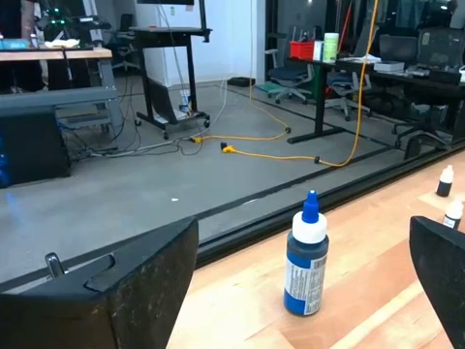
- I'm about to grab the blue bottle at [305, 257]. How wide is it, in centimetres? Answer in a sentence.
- The width of the blue bottle at [305, 257] is 3.2 centimetres.
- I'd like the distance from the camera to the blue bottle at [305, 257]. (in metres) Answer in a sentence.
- The blue bottle at [305, 257] is at a depth of 0.248 metres.
